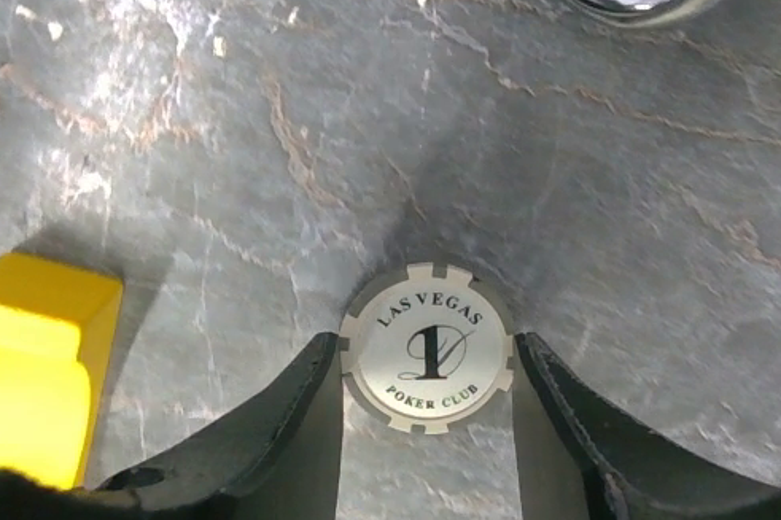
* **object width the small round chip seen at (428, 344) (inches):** 1.6
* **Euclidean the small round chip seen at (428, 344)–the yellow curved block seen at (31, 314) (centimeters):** 7.8
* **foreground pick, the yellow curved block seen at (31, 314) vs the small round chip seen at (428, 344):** yellow curved block
